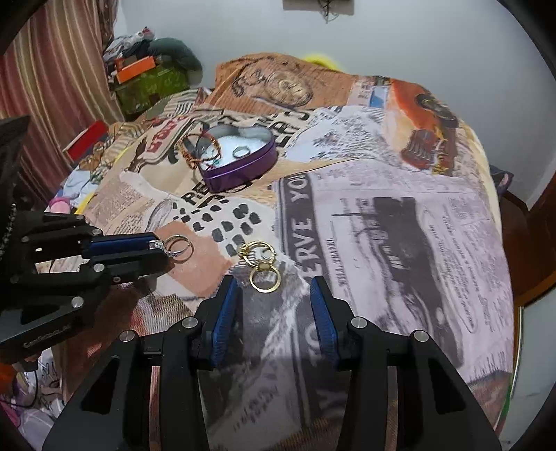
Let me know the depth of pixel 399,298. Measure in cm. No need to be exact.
Pixel 399,298 sits about 12 centimeters away.
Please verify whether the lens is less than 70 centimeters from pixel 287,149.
Yes.
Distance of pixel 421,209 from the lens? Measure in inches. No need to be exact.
About 7 inches.
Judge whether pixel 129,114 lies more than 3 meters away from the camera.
No.
